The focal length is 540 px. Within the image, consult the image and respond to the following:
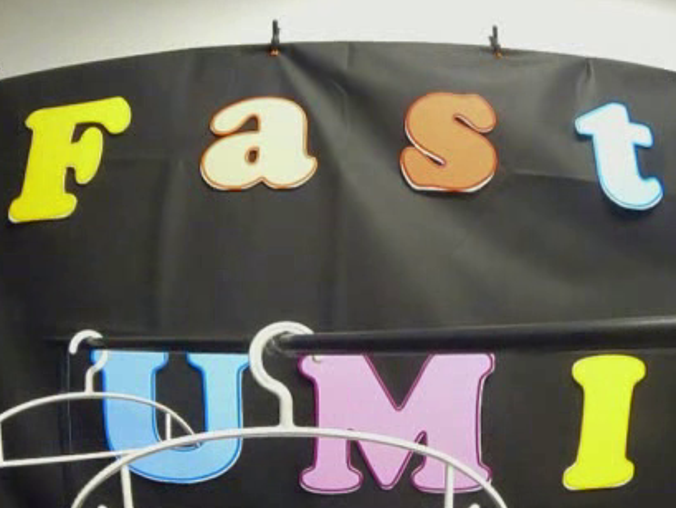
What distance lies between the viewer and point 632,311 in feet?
3.137

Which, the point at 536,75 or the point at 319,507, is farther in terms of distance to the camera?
the point at 536,75

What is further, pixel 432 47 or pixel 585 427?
pixel 432 47

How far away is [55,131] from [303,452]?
93.2 centimetres

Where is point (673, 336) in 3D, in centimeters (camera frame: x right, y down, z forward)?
(17.2, 4.4, 22.9)

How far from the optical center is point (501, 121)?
3.561ft

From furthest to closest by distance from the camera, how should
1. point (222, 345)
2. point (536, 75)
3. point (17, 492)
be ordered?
1. point (536, 75)
2. point (17, 492)
3. point (222, 345)

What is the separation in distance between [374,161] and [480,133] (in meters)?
0.243

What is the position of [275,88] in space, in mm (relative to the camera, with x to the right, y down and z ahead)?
(-136, -408, 1092)

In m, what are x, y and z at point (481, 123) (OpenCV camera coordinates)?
(0.305, -0.324, 1.080)

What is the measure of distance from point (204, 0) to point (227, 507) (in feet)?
4.542

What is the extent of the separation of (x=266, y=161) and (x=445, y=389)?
602 mm

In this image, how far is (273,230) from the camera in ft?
3.265

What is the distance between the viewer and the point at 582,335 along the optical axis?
10.25 inches

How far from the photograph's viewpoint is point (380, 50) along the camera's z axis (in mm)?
1141

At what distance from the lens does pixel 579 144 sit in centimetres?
107.6

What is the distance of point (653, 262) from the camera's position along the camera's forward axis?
0.992 m

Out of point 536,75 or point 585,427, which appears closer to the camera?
point 585,427

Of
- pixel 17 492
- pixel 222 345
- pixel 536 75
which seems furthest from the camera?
pixel 536 75

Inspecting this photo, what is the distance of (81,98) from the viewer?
42.21 inches

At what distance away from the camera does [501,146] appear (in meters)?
1.065

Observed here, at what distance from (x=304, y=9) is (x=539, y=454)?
130.0 cm

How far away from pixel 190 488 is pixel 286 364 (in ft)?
1.084
